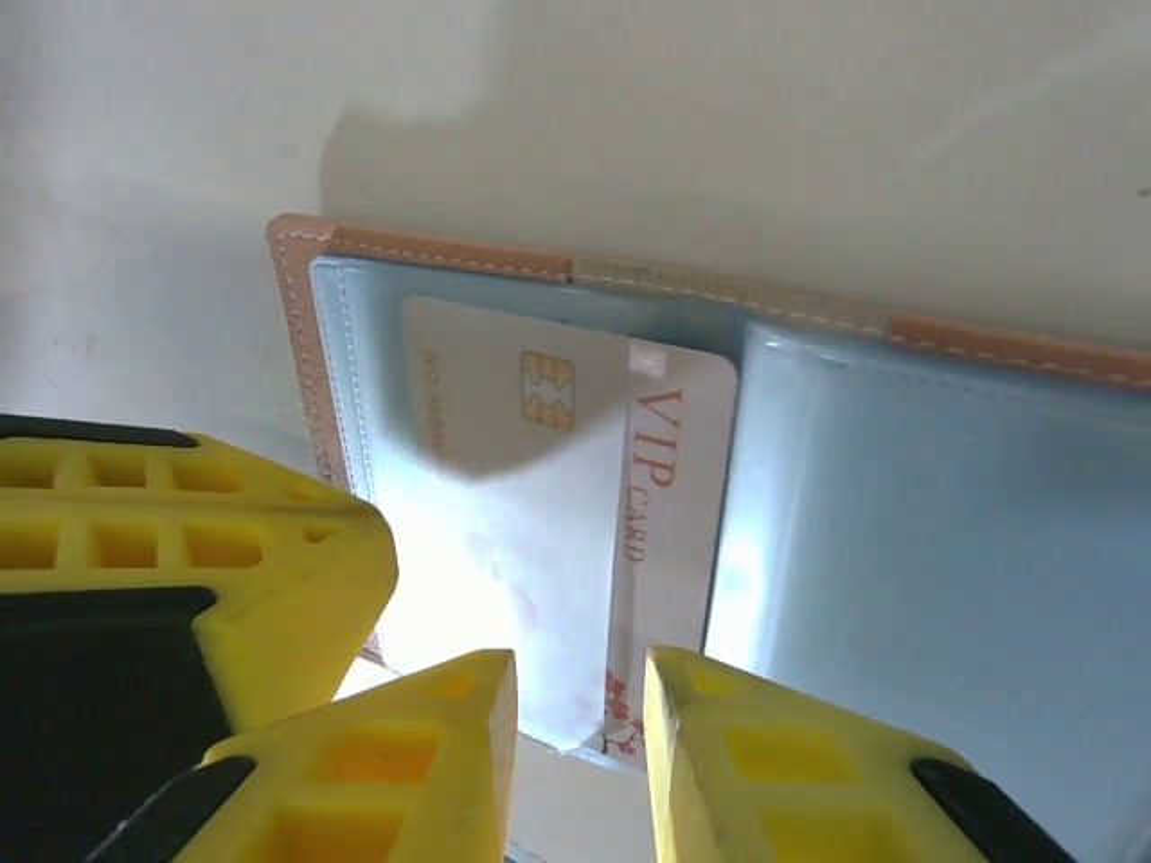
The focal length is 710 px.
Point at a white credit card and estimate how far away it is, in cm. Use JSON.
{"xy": [680, 391], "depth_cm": 9.5}
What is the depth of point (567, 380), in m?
0.102
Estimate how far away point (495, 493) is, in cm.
11.9
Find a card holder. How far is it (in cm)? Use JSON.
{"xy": [932, 549], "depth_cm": 8.5}
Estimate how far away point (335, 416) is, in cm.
13.5
